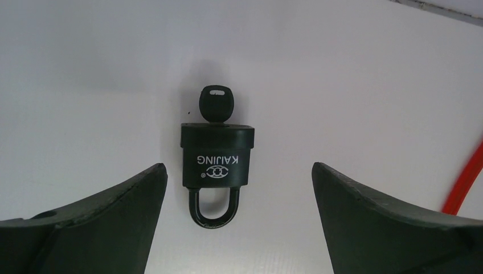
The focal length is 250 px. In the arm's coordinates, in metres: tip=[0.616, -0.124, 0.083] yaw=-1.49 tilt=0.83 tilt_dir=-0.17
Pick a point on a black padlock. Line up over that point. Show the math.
Black padlock: at (217, 142)
Spot straight below the gripper: (226, 156)
Gap right in the image ≈ -0.007 m
Gap up in the image ≈ 0.011 m
Image right, in the arm's axes = (cos(yaw), sin(yaw)) = (cos(-1.49), sin(-1.49)) = (0.081, -0.997)
Image up, in the arm's axes = (-sin(yaw), cos(yaw)) = (0.997, 0.081)
Move = gap right × image right + gap up × image up = -0.007 × (0.081, -0.997) + 0.011 × (0.997, 0.081) = (0.010, 0.008) m
Target = tip + move = (0.616, -0.124) + (0.010, 0.008) = (0.626, -0.116) m
Distance to move = √(0.010² + 0.008²) = 0.013 m
Lined up already (within 0.02 m)? 0.013 < 0.02, so yes
